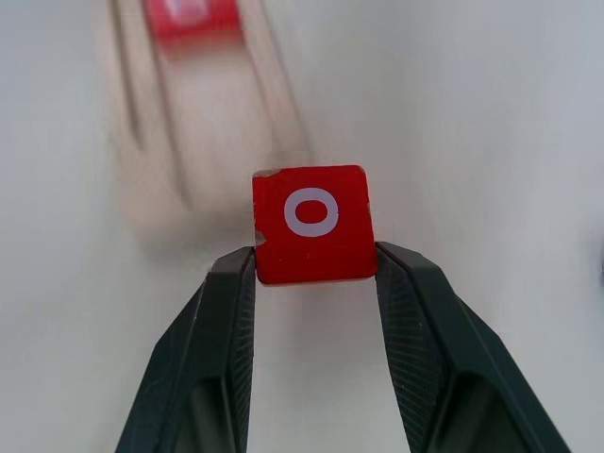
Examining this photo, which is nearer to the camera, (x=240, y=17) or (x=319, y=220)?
(x=319, y=220)

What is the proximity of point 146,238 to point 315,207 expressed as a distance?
0.197ft

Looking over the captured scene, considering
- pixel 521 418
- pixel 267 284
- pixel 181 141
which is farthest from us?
pixel 181 141

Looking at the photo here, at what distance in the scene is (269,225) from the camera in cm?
9.7

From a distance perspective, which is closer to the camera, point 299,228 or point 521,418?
point 521,418

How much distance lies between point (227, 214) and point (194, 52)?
0.066 metres

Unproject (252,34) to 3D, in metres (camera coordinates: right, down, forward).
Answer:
(-0.017, -0.075, 0.146)

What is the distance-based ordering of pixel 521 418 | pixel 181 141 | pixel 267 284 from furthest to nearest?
1. pixel 181 141
2. pixel 267 284
3. pixel 521 418

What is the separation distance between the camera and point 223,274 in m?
0.076

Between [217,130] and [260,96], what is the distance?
0.021 metres

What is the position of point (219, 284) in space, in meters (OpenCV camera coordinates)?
(-0.015, 0.012, 0.074)

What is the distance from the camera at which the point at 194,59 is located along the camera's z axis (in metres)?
0.141

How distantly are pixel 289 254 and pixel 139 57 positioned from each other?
0.101m

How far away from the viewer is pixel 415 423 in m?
0.070

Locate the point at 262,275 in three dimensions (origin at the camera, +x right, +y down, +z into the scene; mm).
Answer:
(-8, 12, 93)

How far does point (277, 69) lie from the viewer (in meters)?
0.144

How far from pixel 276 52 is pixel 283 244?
8.8cm

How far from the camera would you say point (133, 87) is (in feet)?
0.448

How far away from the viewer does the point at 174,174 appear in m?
0.129

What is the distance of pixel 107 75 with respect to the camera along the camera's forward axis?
13.7 centimetres

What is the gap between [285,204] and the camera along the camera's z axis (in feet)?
0.326
